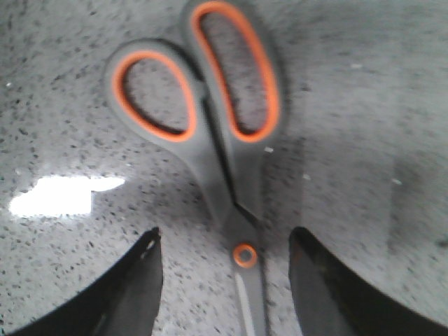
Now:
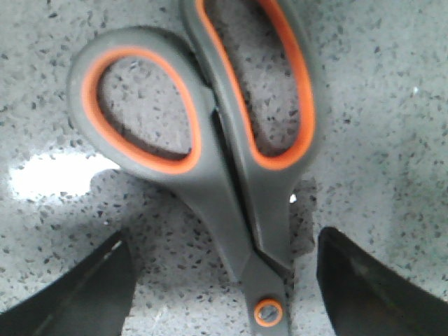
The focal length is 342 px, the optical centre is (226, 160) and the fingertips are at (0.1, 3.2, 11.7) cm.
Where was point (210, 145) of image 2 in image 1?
[201, 122]
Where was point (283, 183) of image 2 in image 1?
[256, 153]
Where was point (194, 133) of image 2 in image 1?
[190, 113]
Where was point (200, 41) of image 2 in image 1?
[195, 49]
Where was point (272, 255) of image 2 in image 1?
[247, 208]
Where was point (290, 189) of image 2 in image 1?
[261, 157]
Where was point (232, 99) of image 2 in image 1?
[218, 89]
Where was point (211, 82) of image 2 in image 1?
[202, 78]
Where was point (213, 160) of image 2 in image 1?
[203, 132]
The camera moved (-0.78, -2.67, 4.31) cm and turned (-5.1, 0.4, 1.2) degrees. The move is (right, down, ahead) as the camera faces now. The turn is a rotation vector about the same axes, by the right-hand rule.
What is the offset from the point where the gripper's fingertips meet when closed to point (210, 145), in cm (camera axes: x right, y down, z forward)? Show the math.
Match in image 1: (201, 122)
Lens distortion: small
With the camera's turn undone = (201, 122) rotated by (5.1, -0.4, -1.2) degrees = (197, 91)
Shift in y = 91 - 145 = -54 px
Pixels from centre = 91 - 160 = -69 px
Depth = (focal length × move down - pixels from centre × move ahead) / shift = (342 × (-2.67) - (-69) × 4.31) / (-54) = (-913.14 - (-297.39)) / (-54) = -615.75 / (-54) = 11.4 cm
Right of the camera = (x - centre x) × depth / focal length = (210 - 226) × 11.4 / 342 = -0.5 cm
Down from the camera = (y - centre y) × depth / focal length = (145 - 160) × 11.4 / 342 = -0.5 cm
Offset = (right, down, depth) - fingertips = (-0.5, -0.5, 11.4) - (0.1, 3.2, 11.7) = (-0.6, -3.7, -0.3) cm
Is that point where the fingertips would close? no
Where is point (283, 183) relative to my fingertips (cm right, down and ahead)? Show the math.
Match in image 1: (256, 153)
Lens distortion: small
With the camera's turn undone = (256, 153) rotated by (5.1, -0.4, -1.2) degrees = (253, 122)
Shift in y = 122 - 183 = -61 px
Pixels from centre = 122 - 160 = -38 px
Depth = (focal length × move down - pixels from centre × move ahead) / shift = (342 × (-2.67) - (-38) × 4.31) / (-61) = (-913.14 - (-163.78)) / (-61) = -749.36 / (-61) = 12.3 cm
Right of the camera = (x - centre x) × depth / focal length = (283 - 226) × 12.3 / 342 = 2.1 cm
Down from the camera = (y - centre y) × depth / focal length = (183 - 160) × 12.3 / 342 = 0.8 cm
Offset = (right, down, depth) - fingertips = (2.1, 0.8, 12.3) - (0.1, 3.2, 11.7) = (2.0, -2.4, 0.6) cm
Is that point where the fingertips would close? no
